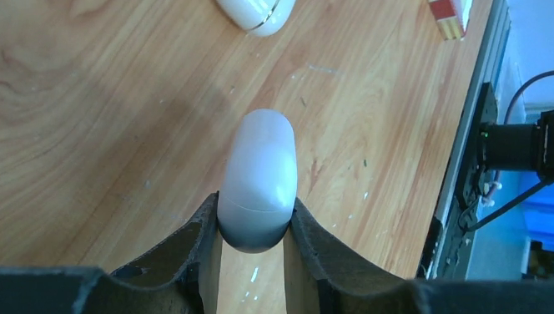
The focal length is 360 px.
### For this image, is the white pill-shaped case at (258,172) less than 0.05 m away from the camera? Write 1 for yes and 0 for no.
0

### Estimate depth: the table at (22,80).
11.4 cm

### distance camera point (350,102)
26.8 cm

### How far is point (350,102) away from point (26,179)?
21.1 cm

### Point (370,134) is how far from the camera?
29.1 cm

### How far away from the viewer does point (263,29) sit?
17.5 cm

